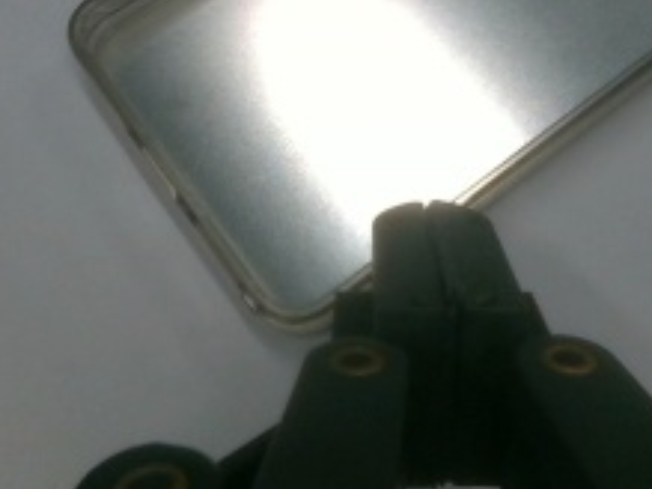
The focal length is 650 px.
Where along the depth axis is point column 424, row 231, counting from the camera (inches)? 3.5 inches.
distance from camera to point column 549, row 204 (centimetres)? 11.9 centimetres.
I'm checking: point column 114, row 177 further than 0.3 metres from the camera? No.
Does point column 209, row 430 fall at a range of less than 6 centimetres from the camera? No.
